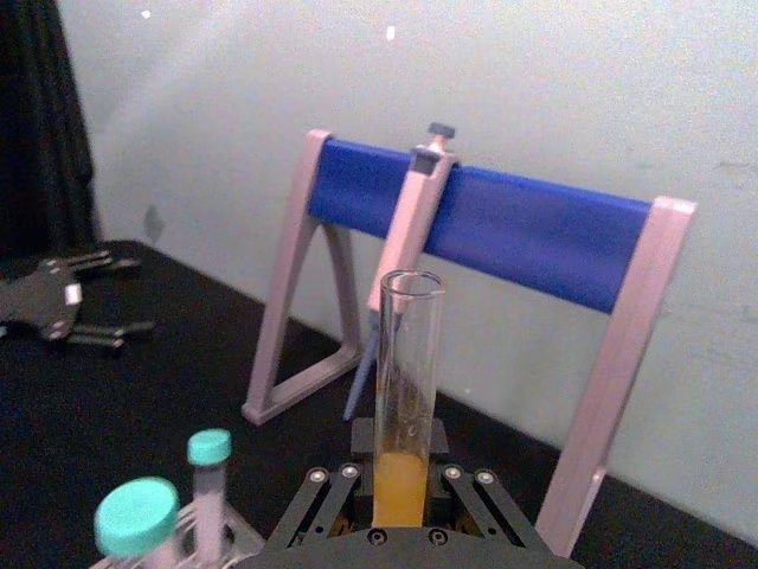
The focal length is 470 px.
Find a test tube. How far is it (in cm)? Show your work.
Location: (404, 474)
Edges: (376, 397), (433, 400)
Apparent size = √((433 - 376)² + (400 - 397)²) = 57 px
Actual size ≈ 1.5 cm
Distance from the camera = focal length × actual size / apparent size = 470 × 1.5 / 57 = 12.4 cm
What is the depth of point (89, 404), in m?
0.448
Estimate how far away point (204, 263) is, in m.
0.762
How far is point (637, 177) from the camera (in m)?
0.355
